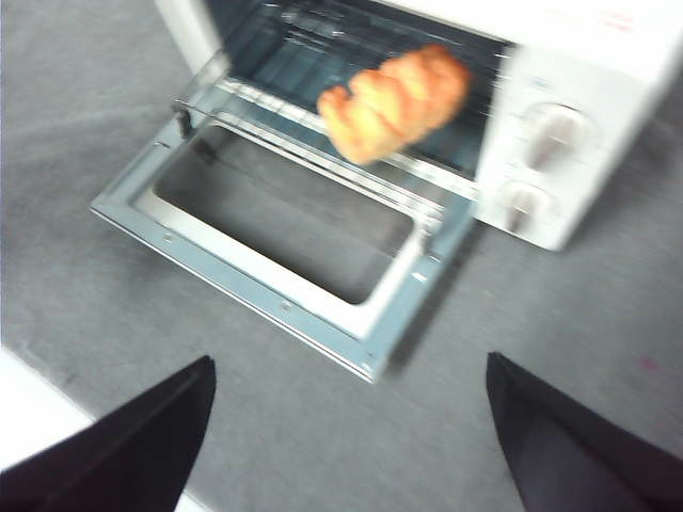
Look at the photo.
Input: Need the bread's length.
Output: 107 millimetres.
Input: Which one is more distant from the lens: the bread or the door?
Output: The door.
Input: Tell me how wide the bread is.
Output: 59 millimetres.
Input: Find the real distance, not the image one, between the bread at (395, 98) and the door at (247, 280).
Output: 182 millimetres.
